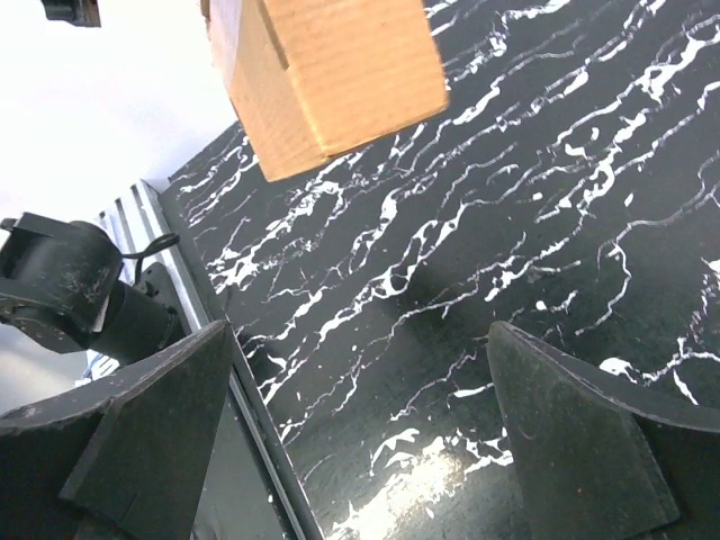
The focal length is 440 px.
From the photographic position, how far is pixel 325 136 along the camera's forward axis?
5.66 inches

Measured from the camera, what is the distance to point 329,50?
140 millimetres

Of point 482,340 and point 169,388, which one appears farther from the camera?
point 482,340

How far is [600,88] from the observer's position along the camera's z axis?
353 millimetres

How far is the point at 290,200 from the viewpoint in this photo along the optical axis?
0.45 metres

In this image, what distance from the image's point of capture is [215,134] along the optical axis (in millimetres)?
607

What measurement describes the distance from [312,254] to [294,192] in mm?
93

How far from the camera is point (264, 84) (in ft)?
0.56

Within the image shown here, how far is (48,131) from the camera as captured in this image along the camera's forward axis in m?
0.55

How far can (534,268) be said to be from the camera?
0.973 feet

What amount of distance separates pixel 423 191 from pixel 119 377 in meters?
0.32

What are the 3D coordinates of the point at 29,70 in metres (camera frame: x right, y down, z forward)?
(-0.387, -0.236, 0.504)

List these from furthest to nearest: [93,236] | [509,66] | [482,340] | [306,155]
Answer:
[509,66]
[93,236]
[482,340]
[306,155]

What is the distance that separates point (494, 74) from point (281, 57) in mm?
339

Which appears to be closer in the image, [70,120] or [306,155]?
[306,155]

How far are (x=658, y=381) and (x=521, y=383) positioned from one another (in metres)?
0.16

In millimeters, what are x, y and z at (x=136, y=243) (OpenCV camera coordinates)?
(-282, -39, 543)

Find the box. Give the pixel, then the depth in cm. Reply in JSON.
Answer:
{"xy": [326, 73], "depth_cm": 14.1}
